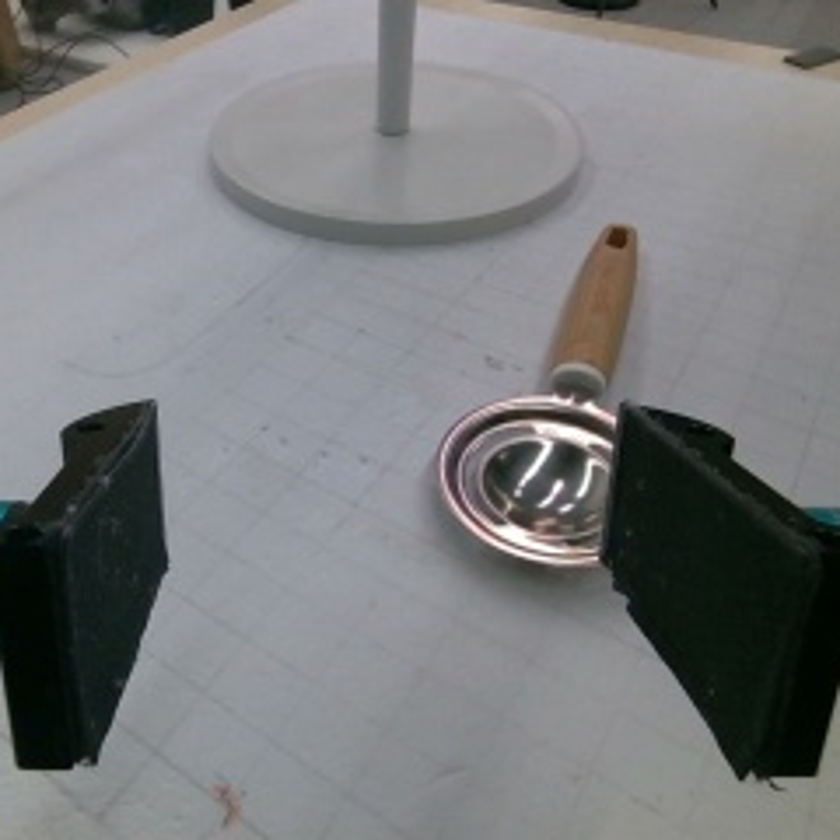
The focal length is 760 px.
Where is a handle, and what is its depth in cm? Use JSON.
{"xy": [596, 309], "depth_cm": 29.5}
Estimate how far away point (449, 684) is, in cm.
20.9
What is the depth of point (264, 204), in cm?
38.0
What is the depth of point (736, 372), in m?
0.295
